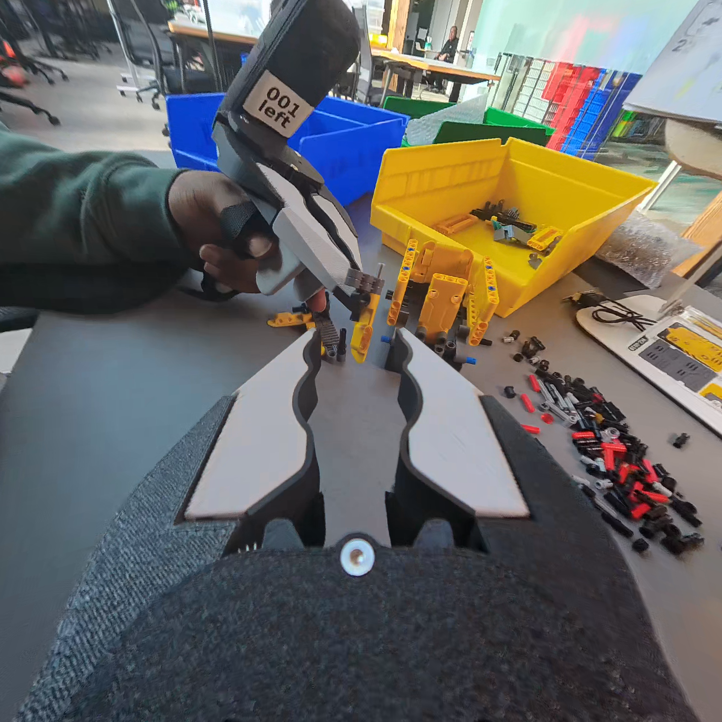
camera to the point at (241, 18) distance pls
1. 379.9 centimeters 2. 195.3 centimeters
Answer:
2. 195.3 centimeters
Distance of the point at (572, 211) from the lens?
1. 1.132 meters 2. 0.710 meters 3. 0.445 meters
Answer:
3. 0.445 meters
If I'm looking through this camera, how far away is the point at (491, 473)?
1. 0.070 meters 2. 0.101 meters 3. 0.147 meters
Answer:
1. 0.070 meters
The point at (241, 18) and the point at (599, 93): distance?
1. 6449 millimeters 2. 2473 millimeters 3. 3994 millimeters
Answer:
3. 3994 millimeters
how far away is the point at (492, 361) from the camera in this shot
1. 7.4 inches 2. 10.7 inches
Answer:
2. 10.7 inches
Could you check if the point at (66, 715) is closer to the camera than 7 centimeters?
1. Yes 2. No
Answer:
1. Yes
